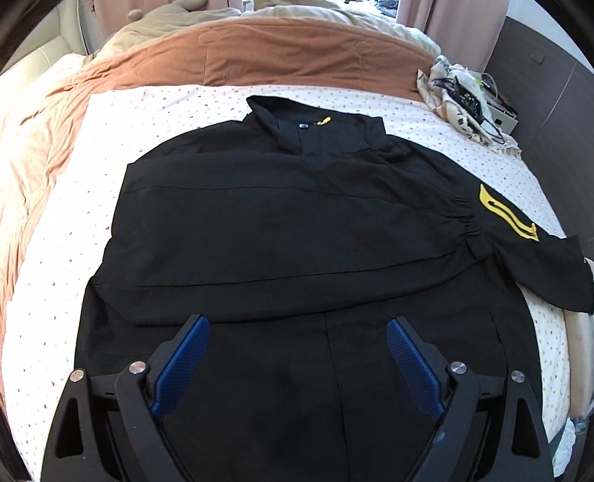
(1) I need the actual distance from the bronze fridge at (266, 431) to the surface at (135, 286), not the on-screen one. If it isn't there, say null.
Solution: null
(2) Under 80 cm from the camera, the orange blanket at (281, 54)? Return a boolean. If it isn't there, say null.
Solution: true
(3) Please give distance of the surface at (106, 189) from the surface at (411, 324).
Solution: I get 46.9 cm.
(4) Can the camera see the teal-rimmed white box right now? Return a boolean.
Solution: false
